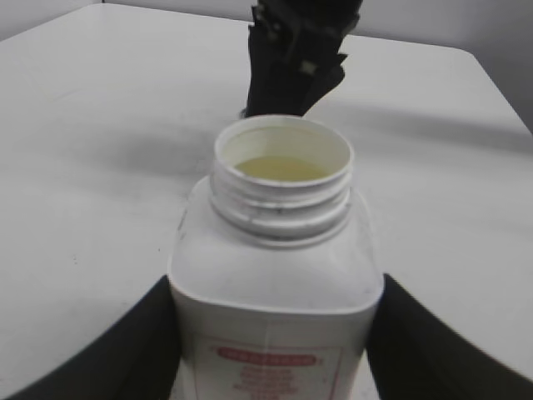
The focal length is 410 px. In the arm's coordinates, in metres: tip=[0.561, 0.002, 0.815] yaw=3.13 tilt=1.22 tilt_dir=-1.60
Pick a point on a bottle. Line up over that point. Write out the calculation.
Bottle: pixel (275, 275)
Where the gripper would land: (275, 307)
Gap right in the picture ≈ -0.002 m
Gap up in the picture ≈ -0.009 m (as if seen from straight overhead; perspective puts the point's pixel above the landing spot)
Picture right, in the arm's axes = (cos(yaw), sin(yaw)) = (cos(3.13), sin(3.13)) = (-1.000, 0.012)
Picture up, in the arm's axes = (-sin(yaw), cos(yaw)) = (-0.012, -1.000)
Move = gap right * picture right + gap up * picture up = -0.002 * (-1.000, 0.012) + (-0.009) * (-0.012, -1.000) = (0.002, 0.009) m
Target = tip + move = (0.561, 0.002) + (0.002, 0.009) = (0.563, 0.011) m
Length of the move = sqrt(0.002^2 + 0.009^2) = 0.009 m
Lined up before the move (within 0.02 m)? 0.009 < 0.02, so yes
